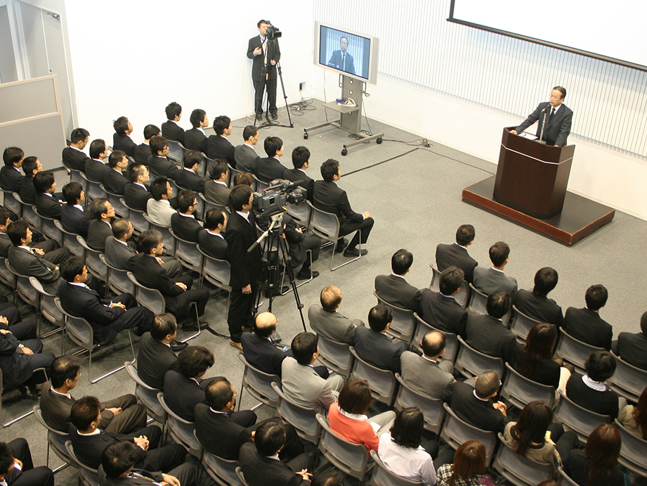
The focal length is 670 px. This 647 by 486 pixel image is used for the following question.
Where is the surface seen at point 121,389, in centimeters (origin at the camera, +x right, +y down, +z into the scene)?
(-171, 124, 562)

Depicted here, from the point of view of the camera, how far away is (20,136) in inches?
354

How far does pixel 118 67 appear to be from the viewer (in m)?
9.89

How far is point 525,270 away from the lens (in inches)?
296

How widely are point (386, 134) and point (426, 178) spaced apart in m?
1.84

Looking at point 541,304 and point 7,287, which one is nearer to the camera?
point 541,304

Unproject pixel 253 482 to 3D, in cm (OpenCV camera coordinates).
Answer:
(-41, 140, 389)

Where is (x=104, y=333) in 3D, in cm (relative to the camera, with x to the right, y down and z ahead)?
(-186, 76, 563)

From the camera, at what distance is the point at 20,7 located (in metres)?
10.1

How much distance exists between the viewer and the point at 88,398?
4031 mm

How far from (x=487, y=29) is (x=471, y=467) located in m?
7.31

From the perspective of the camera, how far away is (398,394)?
494cm

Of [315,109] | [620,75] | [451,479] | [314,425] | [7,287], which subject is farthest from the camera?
[315,109]

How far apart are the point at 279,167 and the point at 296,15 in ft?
16.7

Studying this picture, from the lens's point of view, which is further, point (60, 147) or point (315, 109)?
point (315, 109)

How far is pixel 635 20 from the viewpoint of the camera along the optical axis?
7966mm

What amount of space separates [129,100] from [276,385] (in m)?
6.86

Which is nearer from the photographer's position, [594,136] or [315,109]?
[594,136]

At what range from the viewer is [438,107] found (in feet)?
35.2

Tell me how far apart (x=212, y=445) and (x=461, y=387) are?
1.64m

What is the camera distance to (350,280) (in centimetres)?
723

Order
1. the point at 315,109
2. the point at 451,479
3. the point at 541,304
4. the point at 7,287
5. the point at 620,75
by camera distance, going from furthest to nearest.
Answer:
the point at 315,109, the point at 620,75, the point at 7,287, the point at 541,304, the point at 451,479

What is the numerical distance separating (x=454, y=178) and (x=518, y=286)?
106 inches
